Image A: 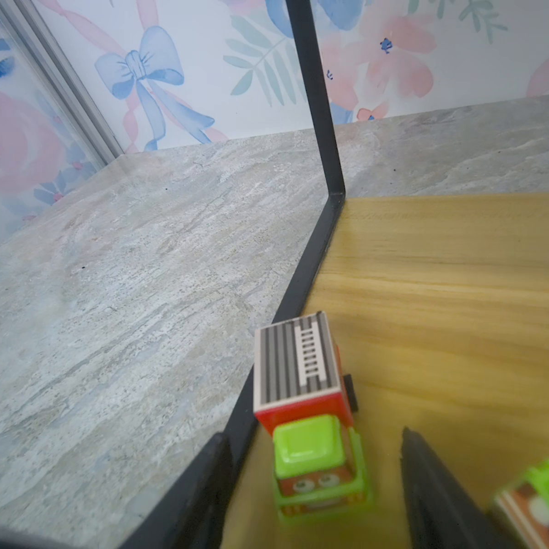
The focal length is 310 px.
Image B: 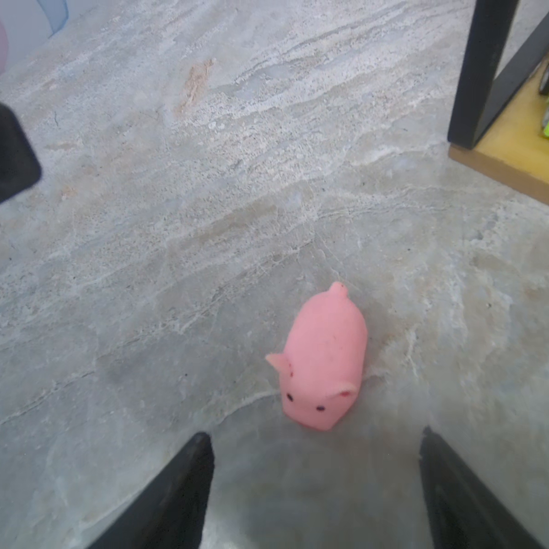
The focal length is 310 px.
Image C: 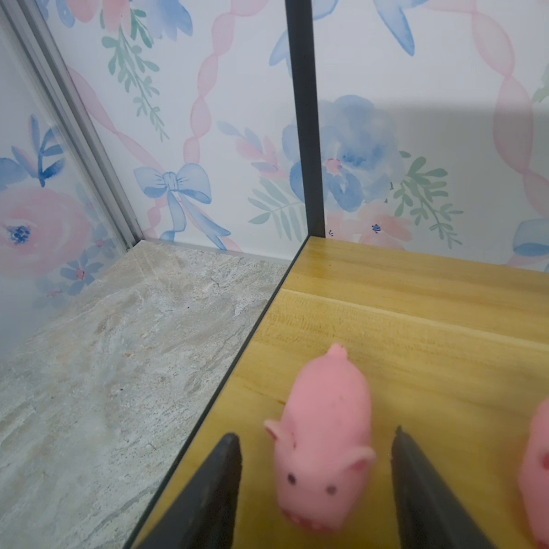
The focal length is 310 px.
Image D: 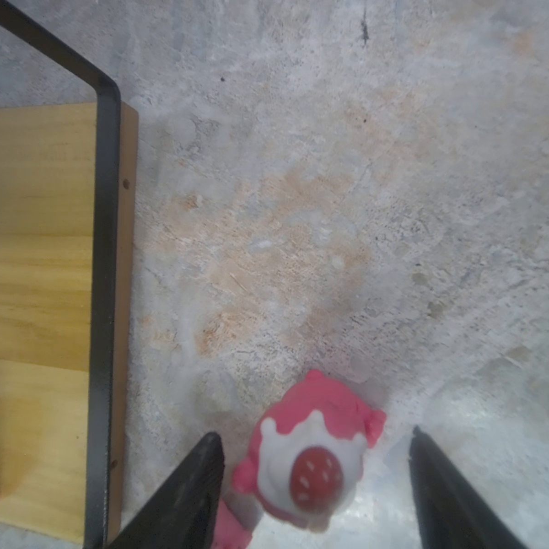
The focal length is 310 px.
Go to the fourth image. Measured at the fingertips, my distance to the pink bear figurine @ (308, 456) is 20mm.
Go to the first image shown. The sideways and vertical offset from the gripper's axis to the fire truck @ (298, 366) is 3mm left and 31mm up.
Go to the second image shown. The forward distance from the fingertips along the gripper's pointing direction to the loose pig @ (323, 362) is 21mm.
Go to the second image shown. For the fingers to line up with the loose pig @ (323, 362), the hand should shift 4mm right.
